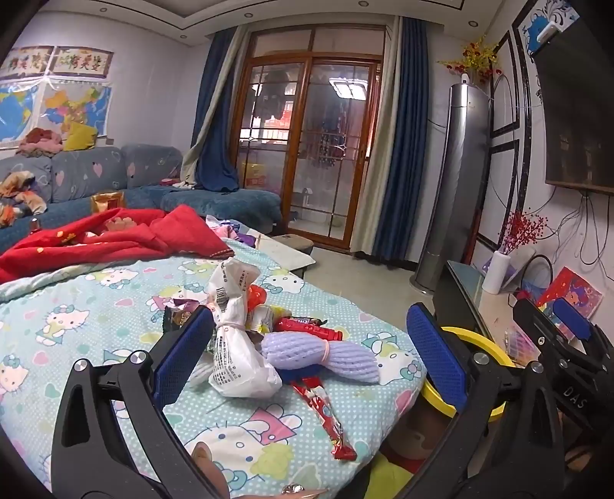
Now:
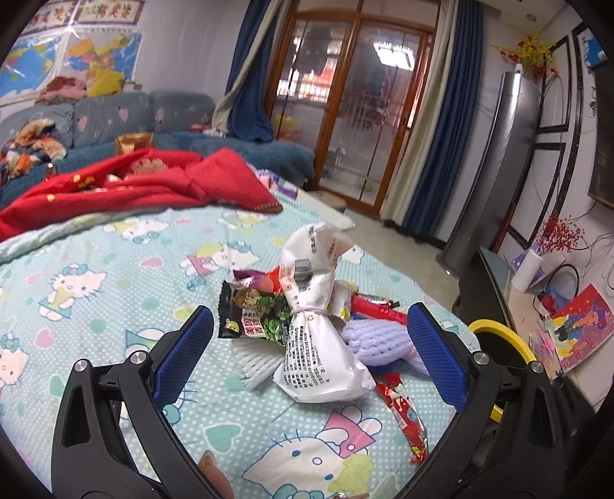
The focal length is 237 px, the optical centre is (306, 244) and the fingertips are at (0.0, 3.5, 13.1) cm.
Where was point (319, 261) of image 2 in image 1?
[230, 288]
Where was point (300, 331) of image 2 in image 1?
[220, 340]
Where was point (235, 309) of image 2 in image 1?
[174, 326]
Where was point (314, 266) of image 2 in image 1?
[227, 291]
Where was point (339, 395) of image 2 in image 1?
[249, 388]
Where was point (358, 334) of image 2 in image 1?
[271, 343]
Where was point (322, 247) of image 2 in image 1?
[232, 277]
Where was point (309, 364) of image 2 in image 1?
[225, 364]
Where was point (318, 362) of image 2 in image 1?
[230, 361]
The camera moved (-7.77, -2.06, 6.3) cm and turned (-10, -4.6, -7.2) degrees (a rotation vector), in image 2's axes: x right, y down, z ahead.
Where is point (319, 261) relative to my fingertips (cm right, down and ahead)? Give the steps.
Same point in image 1: (230, 288)
Lens distortion: small
With the camera's turn undone = (230, 288) rotated by (10, 4.6, 7.2) degrees = (249, 237)
Disparity in x = 249 - 319 = -70 px
Pixels from centre = 249 - 306 = -57 px
Depth = (focal length · move right - pixels from centre · move ahead) / disparity = (237 · (-7.77) - (-57) · 6.3) / (-70) = (-1841.49 - (-359.1)) / (-70) = -1482.39 / (-70) = 21.2 cm
Right of the camera = (x - centre x) · depth / focal length = (319 - 306) · 21.2 / 237 = 1.2 cm
Down from the camera = (y - centre y) · depth / focal length = (261 - 244) · 21.2 / 237 = 1.5 cm
From the fingertips = (right, down, depth) - fingertips = (1.2, 1.5, 21.2) - (0.0, 3.5, 13.1) = (1.2, -2.0, 8.1) cm
Would the fingertips close on that exact spot? no
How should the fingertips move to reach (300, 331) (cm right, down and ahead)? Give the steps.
Same point in image 1: (220, 340)
Lens distortion: too large to triangulate
Estimated depth ≈ 18.1 cm
Right of the camera ≈ -0.5 cm
Down from the camera ≈ 7.0 cm
From the fingertips = (right, down, depth) - fingertips = (-0.5, 7.0, 18.1) - (0.0, 3.5, 13.1) = (-0.5, 3.5, 5.0) cm
Would the fingertips close on that exact spot? no
